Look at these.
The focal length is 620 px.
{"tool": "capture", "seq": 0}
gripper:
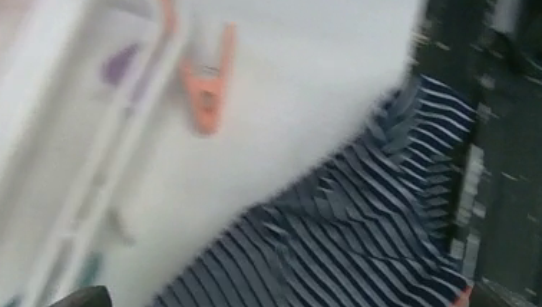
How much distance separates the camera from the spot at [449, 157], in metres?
~0.343 m.

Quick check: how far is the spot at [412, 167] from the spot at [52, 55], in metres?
~0.192 m.

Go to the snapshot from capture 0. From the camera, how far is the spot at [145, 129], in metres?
~0.347 m.

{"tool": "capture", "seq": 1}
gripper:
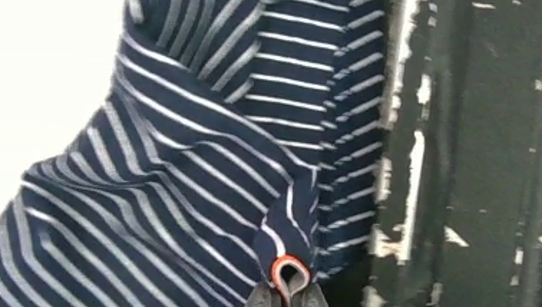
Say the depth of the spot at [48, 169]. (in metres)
~0.175 m.

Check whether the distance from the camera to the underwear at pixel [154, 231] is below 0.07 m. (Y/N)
N.

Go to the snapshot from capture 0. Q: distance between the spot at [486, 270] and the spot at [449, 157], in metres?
~0.067 m.

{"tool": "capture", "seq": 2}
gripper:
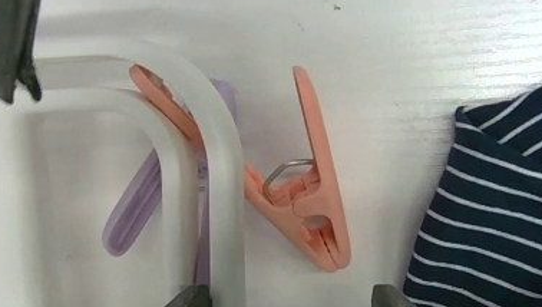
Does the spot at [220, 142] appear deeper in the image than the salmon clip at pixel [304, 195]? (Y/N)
N.

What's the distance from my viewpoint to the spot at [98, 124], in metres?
~0.203 m.

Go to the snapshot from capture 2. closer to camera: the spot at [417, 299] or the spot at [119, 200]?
The spot at [417, 299].

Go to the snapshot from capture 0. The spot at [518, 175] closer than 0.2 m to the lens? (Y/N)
N.

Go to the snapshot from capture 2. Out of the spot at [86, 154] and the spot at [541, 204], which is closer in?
The spot at [541, 204].

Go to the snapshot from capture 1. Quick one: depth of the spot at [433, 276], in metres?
~0.161 m.

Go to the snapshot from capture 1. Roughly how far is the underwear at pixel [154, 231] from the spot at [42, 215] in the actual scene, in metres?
~0.034 m.

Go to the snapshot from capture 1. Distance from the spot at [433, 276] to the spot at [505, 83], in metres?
~0.054 m.

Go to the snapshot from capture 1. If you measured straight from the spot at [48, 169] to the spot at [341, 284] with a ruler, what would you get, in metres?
~0.088 m.

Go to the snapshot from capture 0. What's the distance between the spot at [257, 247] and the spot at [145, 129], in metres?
~0.096 m.

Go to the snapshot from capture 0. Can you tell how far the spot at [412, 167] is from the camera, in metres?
~0.330 m.

